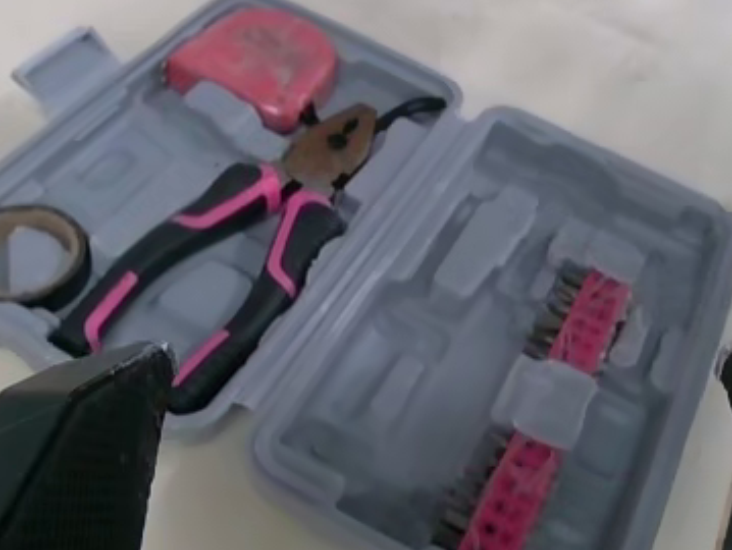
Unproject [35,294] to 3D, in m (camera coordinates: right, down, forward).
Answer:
(-0.106, 0.006, 0.260)

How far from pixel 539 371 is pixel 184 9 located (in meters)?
0.24

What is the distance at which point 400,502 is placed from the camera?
0.787 feet

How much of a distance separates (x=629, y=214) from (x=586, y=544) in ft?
0.47

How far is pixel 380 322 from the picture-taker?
27.4 cm

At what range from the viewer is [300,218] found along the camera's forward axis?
29.0 centimetres

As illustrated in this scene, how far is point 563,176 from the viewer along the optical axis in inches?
13.12

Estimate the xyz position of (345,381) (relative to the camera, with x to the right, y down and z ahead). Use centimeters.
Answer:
(-0.6, 3.4, 25.9)

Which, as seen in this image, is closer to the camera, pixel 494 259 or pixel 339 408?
pixel 339 408

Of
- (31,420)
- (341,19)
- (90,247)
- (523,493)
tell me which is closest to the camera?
(31,420)

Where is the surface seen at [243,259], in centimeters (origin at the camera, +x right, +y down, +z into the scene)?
(-4.2, -0.5, 28.3)

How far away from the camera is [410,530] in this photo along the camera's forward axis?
23.5cm

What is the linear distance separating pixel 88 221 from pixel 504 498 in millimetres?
171

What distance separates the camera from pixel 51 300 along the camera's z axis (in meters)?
0.26

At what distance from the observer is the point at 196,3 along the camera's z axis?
38.7 cm

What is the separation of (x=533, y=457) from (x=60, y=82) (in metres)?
0.22

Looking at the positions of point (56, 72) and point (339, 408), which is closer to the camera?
point (339, 408)

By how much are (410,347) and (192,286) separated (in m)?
0.08

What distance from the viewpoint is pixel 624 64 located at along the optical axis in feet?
1.35

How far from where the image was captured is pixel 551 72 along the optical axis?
0.40 m

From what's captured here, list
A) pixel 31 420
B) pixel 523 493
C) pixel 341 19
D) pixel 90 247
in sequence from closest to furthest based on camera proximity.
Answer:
pixel 31 420 < pixel 523 493 < pixel 90 247 < pixel 341 19

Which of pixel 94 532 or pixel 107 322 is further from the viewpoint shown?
pixel 107 322

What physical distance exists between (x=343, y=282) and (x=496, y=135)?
105 millimetres
